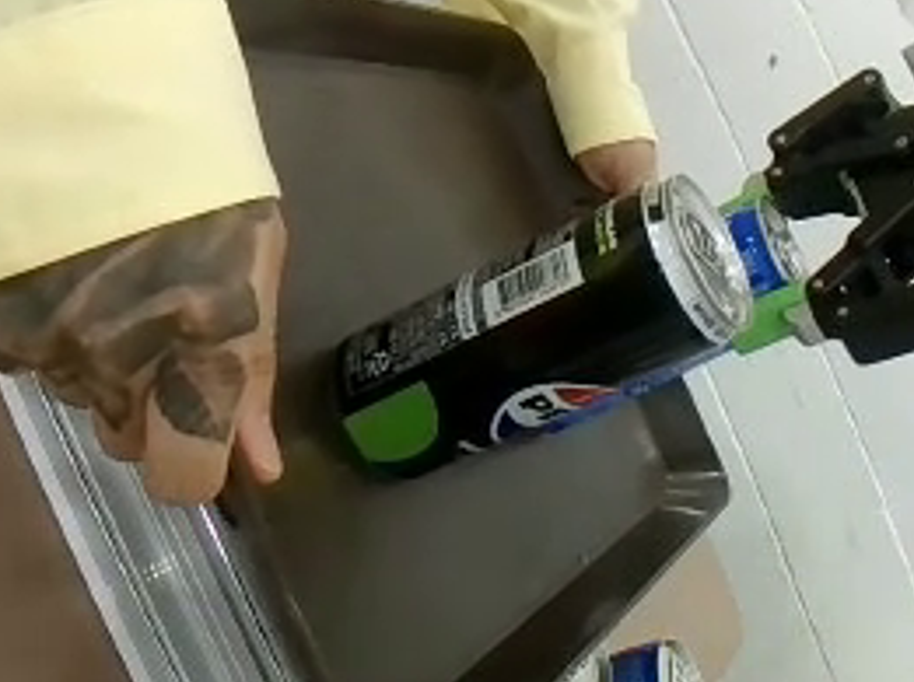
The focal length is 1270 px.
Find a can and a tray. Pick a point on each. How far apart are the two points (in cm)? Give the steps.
Can: at (534, 341), depth ≈ 42.2 cm
Tray: at (442, 596), depth ≈ 49.0 cm
Offset in the image plane ≈ 9.5 cm
Depth offset = 49.0 − 42.2 = 6.8 cm
Total distance = √(offset in the image plane² + depth offset²) = √(9.5² + 6.8²) = 11.7 cm
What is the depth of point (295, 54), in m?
0.499
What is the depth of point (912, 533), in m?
1.939
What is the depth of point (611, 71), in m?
0.651
